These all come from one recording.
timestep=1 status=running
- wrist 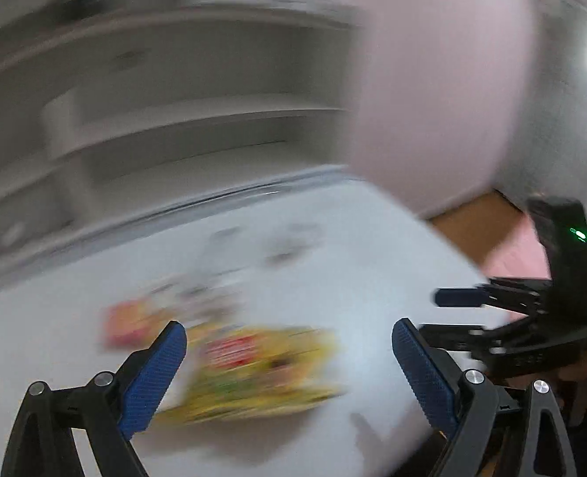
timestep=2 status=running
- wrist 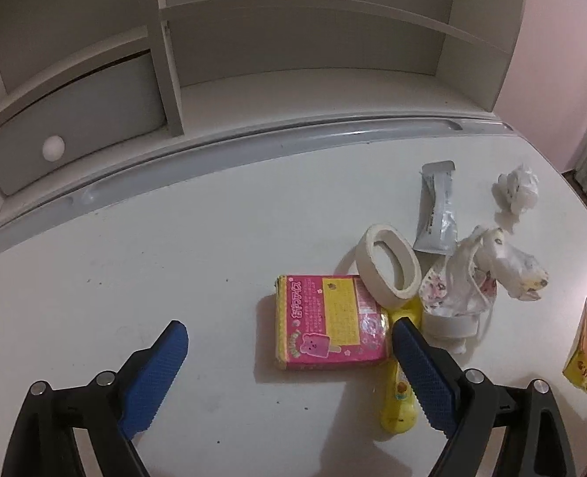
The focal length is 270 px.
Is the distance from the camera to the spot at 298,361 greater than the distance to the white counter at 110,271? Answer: No
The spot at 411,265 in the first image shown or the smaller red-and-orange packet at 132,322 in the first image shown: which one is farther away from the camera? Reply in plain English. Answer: The spot at 411,265 in the first image shown, it's more distant.
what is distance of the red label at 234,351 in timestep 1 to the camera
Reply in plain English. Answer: Roughly 204 mm.
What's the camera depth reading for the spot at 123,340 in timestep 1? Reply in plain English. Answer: 197 mm from the camera.
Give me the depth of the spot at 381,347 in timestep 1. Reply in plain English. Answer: 252 mm or so.
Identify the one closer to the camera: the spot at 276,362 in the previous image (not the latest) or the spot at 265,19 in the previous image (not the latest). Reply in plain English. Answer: The spot at 276,362 in the previous image (not the latest), I think.
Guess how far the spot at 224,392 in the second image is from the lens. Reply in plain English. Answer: Looks like 107 mm.
